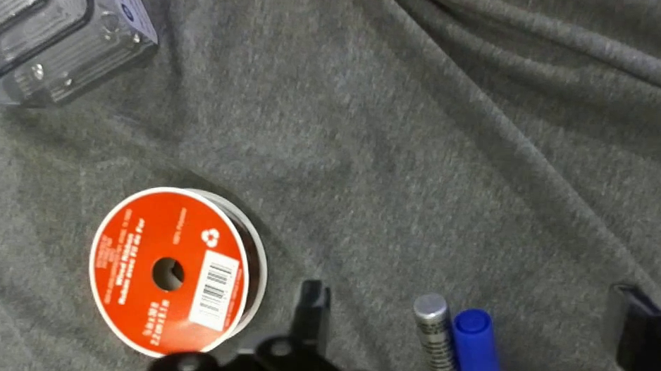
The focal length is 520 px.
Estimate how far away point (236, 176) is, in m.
0.318
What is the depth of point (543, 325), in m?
0.303
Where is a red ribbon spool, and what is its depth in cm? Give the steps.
Pixel: (144, 271)
Edge pixels: (90, 280), (266, 259)
Size in the image = √((266 - 90)² + (280 - 259)²) = 177 px
Physical size ≈ 10.6 cm
Depth = focal length × physical size / size in the image = 520 × 10.6 / 177 = 31.1 cm
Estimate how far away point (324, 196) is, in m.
0.313
